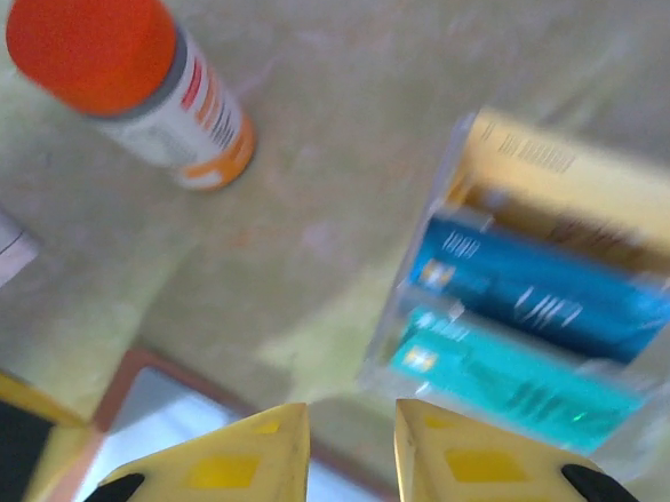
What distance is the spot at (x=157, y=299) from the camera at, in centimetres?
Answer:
about 23.9cm
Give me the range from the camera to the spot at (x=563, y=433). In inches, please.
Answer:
about 6.8in
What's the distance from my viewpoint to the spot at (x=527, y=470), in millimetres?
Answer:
about 63mm
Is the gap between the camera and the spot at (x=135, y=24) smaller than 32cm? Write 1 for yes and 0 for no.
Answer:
1
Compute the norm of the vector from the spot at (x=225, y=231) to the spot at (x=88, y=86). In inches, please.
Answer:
about 4.2in
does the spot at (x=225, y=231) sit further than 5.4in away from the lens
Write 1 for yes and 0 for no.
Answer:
1
